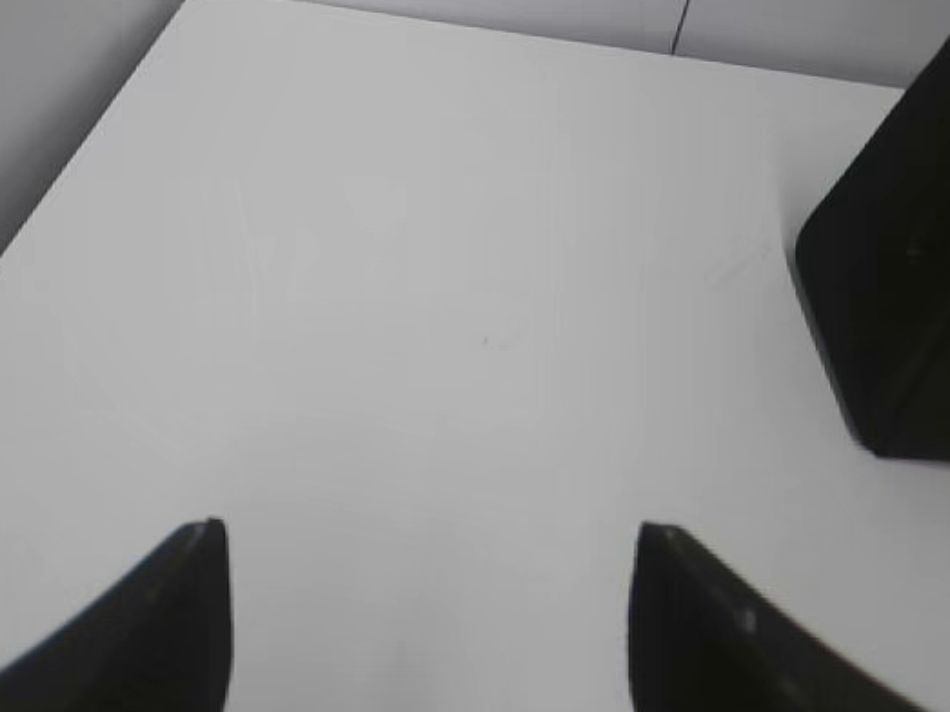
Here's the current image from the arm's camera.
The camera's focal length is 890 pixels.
(1) Is the bag at column 912, row 291 less than 900 mm from where the fingers end? True or false?
Solution: true
